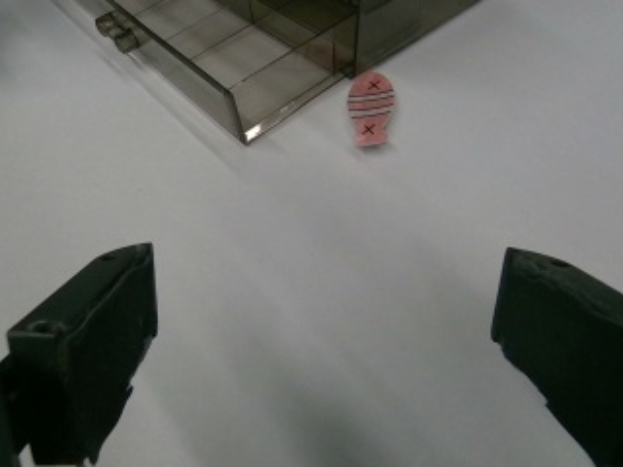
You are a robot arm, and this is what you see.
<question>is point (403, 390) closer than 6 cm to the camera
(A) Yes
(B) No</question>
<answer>B</answer>
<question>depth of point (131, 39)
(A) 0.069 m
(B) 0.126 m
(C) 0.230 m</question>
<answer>C</answer>
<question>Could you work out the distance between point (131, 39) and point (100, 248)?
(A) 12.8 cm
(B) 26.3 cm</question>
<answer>A</answer>
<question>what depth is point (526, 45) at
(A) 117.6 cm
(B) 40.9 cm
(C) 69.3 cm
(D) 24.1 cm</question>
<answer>D</answer>
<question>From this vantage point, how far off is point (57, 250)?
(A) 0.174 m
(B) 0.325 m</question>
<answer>A</answer>
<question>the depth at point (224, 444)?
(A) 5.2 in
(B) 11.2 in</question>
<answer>A</answer>
